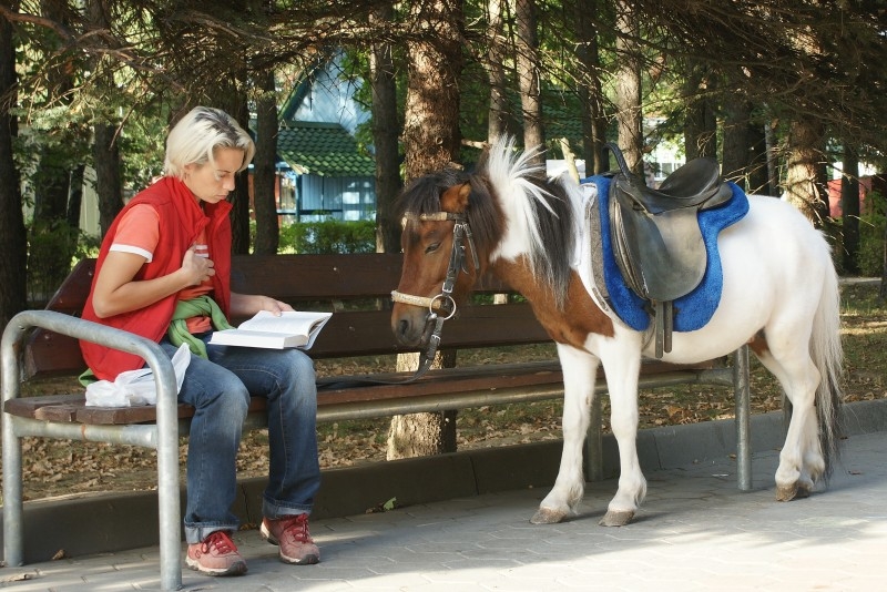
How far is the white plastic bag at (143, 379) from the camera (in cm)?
427.7
